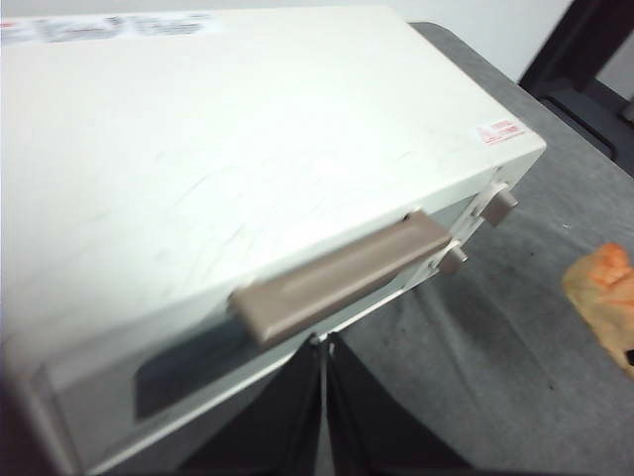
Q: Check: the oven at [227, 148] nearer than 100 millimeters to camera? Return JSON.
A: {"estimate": false}
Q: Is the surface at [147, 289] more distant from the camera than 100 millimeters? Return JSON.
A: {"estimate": true}
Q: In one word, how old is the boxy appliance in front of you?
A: Unknown
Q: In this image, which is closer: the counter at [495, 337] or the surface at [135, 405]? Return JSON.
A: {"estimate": "surface at [135, 405]"}
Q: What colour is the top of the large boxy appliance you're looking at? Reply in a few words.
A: It's white.
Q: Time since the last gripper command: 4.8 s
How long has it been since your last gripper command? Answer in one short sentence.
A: It has been 4.8 s since my last gripper command.
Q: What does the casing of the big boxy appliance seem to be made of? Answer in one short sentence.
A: The casing seems to be made of painted metal.
